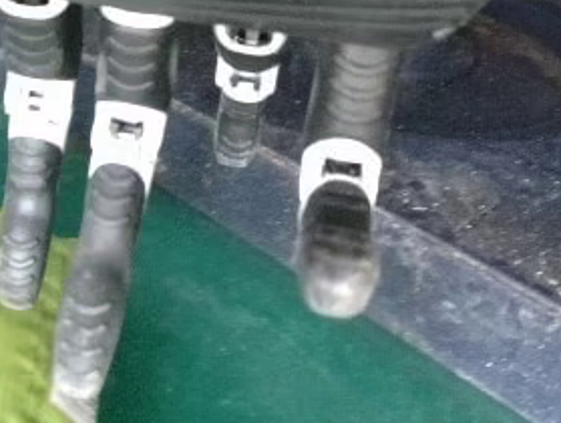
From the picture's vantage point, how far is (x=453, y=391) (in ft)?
0.702

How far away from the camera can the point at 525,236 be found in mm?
208

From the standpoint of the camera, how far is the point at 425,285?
208 mm

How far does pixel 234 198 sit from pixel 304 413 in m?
0.081

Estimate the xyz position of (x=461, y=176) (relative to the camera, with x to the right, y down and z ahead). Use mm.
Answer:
(57, -11, 233)

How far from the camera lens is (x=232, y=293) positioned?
0.241 meters

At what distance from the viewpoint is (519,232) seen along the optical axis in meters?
0.210

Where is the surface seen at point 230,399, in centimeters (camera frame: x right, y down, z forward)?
(-1.4, 5.3, 20.6)

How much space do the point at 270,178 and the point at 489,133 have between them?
0.083m

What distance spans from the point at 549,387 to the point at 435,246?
0.049 meters

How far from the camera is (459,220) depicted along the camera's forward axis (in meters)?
0.212

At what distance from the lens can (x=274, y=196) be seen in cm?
24.1

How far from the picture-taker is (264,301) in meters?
0.239

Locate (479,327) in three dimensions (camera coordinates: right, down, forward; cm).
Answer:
(5.4, 3.1, 20.0)

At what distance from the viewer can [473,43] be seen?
0.348m

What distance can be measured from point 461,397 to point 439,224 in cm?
5.1
